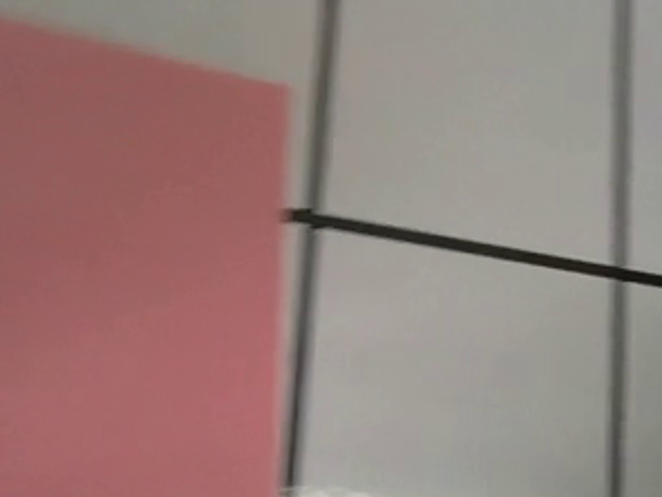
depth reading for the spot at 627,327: 10.3 inches
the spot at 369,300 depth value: 9.1 inches
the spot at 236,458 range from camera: 8.3 inches
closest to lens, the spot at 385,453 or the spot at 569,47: the spot at 385,453
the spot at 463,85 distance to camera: 10.1 inches
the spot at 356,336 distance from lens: 9.0 inches
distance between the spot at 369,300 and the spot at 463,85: 2.8 inches
